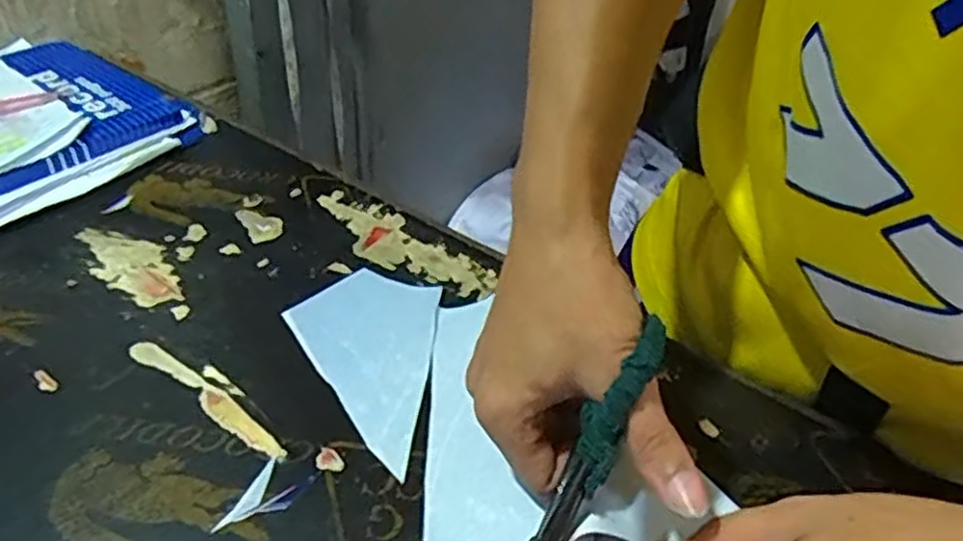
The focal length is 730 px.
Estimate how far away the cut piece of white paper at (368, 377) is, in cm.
43.3
